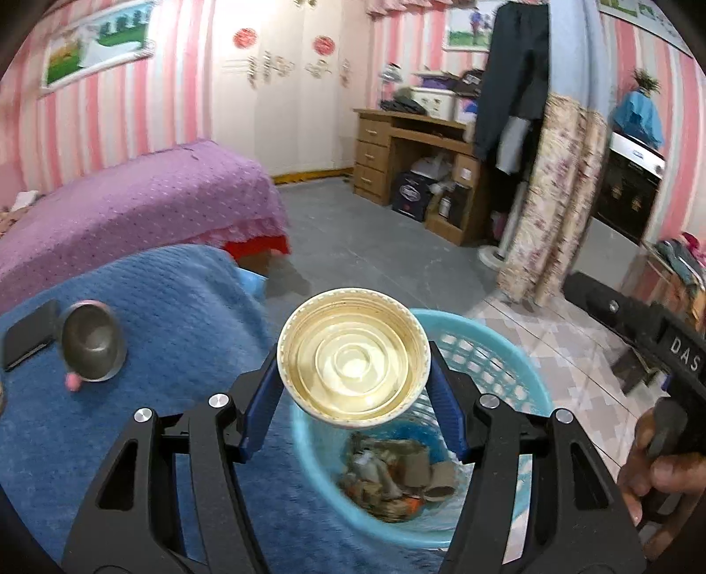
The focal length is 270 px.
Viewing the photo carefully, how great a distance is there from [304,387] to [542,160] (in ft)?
3.641

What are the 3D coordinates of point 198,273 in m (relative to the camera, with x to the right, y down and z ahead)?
(-0.215, -0.012, 0.334)

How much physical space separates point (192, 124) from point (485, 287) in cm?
278.9

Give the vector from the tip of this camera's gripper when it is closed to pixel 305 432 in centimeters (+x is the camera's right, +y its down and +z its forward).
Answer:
(-3.6, 7.7, 4.7)

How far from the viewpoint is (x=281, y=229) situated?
1011 mm

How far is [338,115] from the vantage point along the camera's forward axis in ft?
7.476

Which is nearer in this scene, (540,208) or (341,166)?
(540,208)

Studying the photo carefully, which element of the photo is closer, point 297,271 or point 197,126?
point 297,271

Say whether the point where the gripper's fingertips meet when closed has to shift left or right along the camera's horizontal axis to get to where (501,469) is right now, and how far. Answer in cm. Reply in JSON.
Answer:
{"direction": "right", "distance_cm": 3.7}

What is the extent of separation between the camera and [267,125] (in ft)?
6.399

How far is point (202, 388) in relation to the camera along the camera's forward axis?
0.193 metres

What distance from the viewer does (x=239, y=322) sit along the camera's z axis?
32.5 cm

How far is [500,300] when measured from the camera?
45.50 inches

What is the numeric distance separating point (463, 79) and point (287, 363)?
208.2 centimetres

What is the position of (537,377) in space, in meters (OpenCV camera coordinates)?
(0.192, 0.101, 0.225)

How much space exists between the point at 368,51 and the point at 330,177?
1.447m

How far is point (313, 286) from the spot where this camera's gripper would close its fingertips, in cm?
102.8

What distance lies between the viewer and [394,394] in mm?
105

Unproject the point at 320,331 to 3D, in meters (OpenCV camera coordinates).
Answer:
(-0.015, 0.022, 0.118)

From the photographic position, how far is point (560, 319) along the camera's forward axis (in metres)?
1.066

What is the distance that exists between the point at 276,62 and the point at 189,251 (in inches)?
87.33

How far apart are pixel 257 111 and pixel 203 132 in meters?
0.727

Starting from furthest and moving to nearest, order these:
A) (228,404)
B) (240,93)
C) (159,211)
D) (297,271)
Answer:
(240,93), (297,271), (159,211), (228,404)

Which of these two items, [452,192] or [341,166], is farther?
[341,166]

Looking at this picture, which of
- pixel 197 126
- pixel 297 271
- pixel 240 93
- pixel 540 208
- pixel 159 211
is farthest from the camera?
pixel 197 126

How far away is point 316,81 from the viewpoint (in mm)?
1959

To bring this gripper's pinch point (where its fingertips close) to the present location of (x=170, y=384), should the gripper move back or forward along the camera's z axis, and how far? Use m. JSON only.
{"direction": "forward", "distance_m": 0.057}
